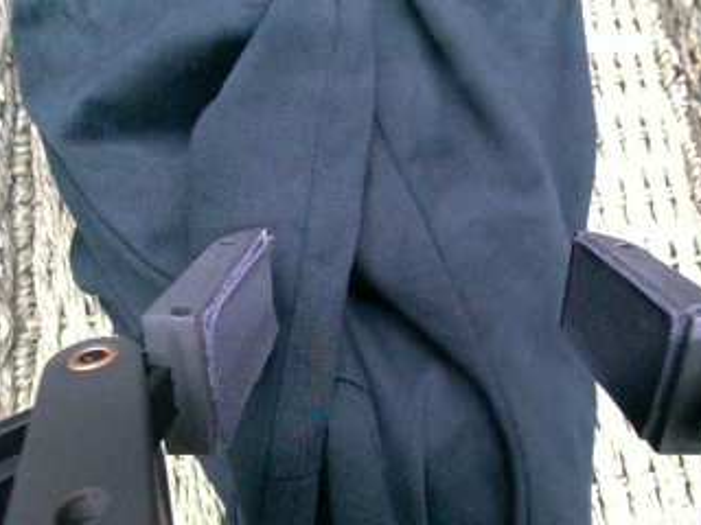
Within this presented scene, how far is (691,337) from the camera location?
0.214 feet

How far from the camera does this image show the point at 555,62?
160 millimetres

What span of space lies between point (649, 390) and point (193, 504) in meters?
0.14

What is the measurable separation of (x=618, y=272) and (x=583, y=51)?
0.392 feet

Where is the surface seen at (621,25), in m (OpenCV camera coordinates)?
(0.114, -0.100, 0.190)

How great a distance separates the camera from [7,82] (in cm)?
16.9

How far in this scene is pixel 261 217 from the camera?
0.10 meters

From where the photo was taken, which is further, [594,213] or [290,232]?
[594,213]

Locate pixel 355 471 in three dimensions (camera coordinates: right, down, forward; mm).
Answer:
(1, 42, 96)

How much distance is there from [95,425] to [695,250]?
19.9 centimetres

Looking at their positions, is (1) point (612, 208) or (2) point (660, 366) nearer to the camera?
(2) point (660, 366)

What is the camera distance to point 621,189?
0.18 metres

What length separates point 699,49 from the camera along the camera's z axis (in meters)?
0.17

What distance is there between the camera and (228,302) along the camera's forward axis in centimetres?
7.8

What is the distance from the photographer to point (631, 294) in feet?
0.25

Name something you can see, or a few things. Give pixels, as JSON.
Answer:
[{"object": "dark garment", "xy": [408, 197]}]

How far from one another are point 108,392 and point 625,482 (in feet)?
0.54
